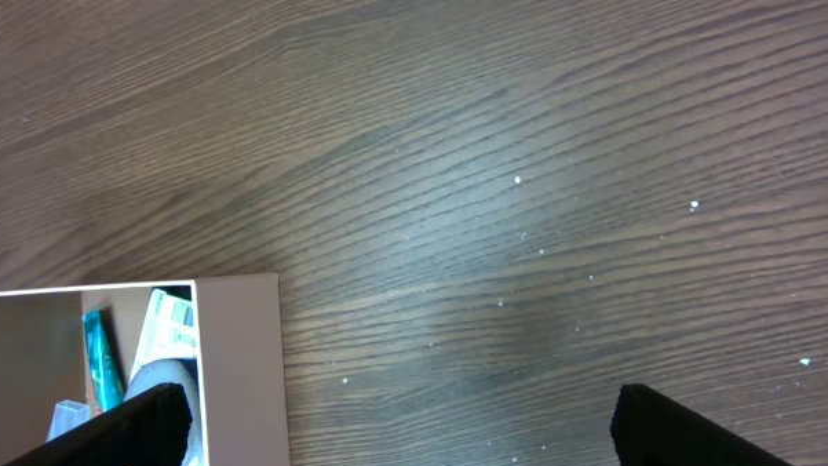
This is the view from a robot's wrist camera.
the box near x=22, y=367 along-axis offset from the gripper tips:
0.20 m.
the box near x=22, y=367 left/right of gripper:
Left.
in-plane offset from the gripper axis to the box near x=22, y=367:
Left by 0.29 m, down by 0.16 m.
